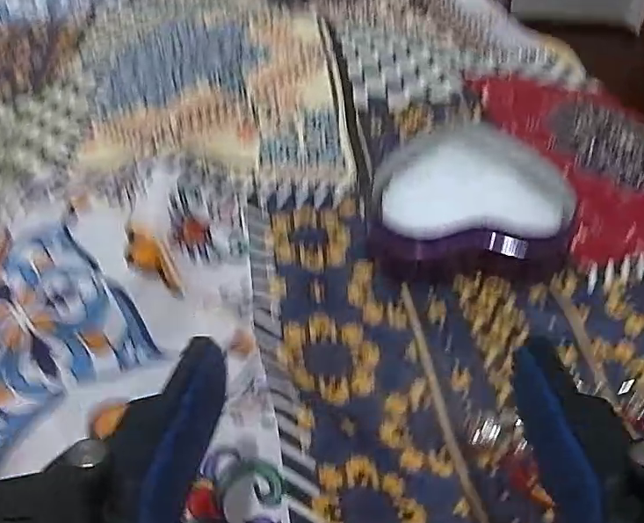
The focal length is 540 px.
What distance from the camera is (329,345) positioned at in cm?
22.1

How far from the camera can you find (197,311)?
0.223 metres

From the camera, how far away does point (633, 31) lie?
1.830 m

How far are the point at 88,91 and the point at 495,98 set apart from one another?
0.283m

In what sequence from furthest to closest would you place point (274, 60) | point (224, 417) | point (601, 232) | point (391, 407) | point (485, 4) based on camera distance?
point (485, 4) > point (274, 60) > point (601, 232) > point (391, 407) > point (224, 417)

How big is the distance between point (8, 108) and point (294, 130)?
0.265 m

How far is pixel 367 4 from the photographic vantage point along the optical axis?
0.609 m

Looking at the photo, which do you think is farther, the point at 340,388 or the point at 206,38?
the point at 206,38

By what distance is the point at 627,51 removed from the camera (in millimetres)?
1826

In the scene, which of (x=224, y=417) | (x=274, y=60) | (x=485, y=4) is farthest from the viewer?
(x=485, y=4)

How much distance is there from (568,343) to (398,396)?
0.080 meters

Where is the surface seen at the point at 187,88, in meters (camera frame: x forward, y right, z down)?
(0.317, -0.085, -0.106)

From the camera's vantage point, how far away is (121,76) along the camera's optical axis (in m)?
0.345

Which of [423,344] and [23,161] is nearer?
[423,344]

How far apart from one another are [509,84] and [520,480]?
0.285m

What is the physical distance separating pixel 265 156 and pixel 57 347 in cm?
16.5

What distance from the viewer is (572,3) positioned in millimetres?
1728

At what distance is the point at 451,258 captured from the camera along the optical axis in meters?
0.234

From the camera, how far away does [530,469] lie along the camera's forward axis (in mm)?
179

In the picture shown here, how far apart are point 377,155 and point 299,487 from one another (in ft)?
0.686

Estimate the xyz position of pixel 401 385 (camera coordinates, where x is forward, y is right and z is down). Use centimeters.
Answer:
(20.9, 3.1, 4.9)

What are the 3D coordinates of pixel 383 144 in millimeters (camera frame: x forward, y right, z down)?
(319, 37, -70)

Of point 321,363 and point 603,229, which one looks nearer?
point 321,363
